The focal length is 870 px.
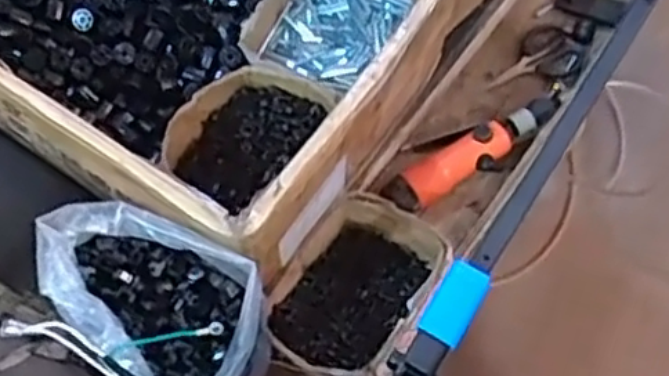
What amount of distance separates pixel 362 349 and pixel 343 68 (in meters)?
0.273

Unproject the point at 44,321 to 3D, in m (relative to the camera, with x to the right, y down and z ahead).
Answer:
(-0.216, 0.099, 0.641)

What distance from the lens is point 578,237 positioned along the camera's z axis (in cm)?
153.0

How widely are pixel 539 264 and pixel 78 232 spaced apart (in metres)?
1.046

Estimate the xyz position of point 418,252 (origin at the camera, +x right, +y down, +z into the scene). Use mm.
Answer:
(79, 61, 823)

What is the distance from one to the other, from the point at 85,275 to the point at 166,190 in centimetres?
9.4

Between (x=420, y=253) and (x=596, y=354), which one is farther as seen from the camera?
(x=596, y=354)

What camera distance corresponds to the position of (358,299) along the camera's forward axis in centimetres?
80.7

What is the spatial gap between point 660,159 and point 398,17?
76.3 centimetres

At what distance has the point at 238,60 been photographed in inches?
32.77

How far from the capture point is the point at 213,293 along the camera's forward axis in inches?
26.45

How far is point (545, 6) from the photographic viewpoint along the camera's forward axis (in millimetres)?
1009

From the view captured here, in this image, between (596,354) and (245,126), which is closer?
(245,126)

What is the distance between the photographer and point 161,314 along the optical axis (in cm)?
68.1

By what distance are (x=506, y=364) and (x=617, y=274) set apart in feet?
0.835

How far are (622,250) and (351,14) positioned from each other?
866 millimetres

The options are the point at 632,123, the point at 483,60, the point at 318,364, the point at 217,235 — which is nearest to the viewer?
the point at 217,235

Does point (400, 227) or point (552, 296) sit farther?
point (552, 296)

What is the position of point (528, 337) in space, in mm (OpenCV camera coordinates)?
(351, 271, 1589)

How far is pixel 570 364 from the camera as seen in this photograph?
1.606 meters

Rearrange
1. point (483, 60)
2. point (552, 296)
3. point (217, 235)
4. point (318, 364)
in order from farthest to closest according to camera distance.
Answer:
point (552, 296)
point (483, 60)
point (318, 364)
point (217, 235)

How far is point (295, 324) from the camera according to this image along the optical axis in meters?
0.796

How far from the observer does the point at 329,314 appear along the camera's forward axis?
2.626ft
